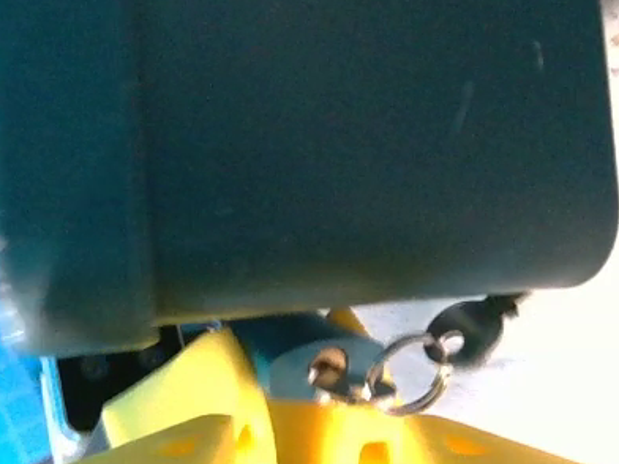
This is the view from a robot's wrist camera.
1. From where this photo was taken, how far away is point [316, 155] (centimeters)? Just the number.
6.6
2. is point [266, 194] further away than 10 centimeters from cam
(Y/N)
N
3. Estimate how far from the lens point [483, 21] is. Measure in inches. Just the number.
2.9
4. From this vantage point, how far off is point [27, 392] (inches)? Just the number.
28.0
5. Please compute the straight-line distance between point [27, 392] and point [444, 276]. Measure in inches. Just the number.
29.3
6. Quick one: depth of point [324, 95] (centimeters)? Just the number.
6.7
